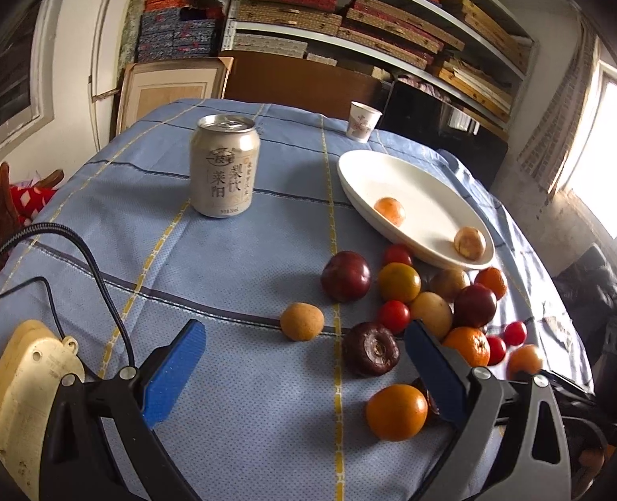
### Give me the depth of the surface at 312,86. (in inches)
42.9in

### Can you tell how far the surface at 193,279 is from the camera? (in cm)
17.5cm

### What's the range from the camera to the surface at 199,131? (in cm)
17.3cm

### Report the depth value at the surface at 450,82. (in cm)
98.8cm

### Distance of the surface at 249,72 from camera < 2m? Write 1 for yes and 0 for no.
1

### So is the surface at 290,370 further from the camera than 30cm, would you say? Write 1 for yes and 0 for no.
0

